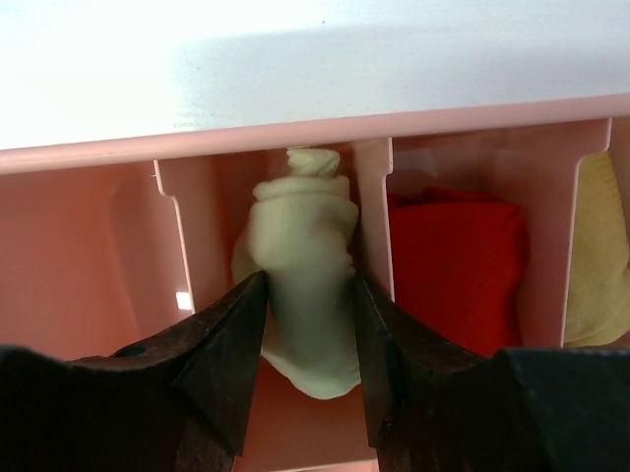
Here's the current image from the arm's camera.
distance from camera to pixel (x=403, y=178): 17.4cm.
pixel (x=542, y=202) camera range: 13.4cm.
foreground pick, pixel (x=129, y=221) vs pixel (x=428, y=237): Pixel (x=428, y=237).
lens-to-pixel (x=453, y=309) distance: 14.3cm.
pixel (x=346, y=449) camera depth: 14.0cm.
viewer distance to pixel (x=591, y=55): 16.7cm.
